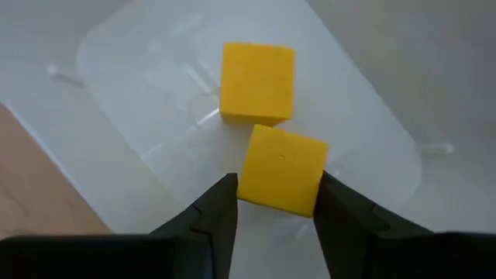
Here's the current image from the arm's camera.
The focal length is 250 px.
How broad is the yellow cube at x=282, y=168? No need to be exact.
3 cm
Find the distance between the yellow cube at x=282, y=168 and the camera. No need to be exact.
9 cm
